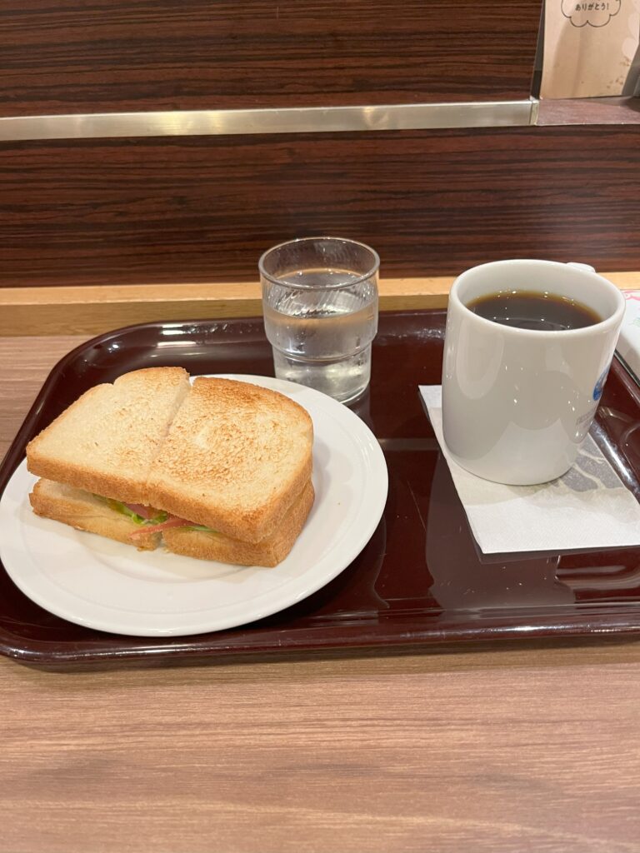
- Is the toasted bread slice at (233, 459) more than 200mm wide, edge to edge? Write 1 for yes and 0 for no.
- 0
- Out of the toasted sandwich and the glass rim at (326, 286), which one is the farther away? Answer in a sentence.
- When the toasted sandwich and the glass rim at (326, 286) are compared by camera distance, the farther is the glass rim.
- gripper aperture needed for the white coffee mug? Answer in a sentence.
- The breadth of the white coffee mug is about 79mm.
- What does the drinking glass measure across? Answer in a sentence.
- Edge to edge, the drinking glass spans 64mm.
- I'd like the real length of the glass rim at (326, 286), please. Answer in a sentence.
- From one end to the other, the glass rim at (326, 286) is roughly 67mm.
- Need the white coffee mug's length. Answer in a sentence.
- The longest visible dimension of the white coffee mug is 111mm.
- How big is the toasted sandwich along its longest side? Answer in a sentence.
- The overall length of the toasted sandwich works out to 138mm.
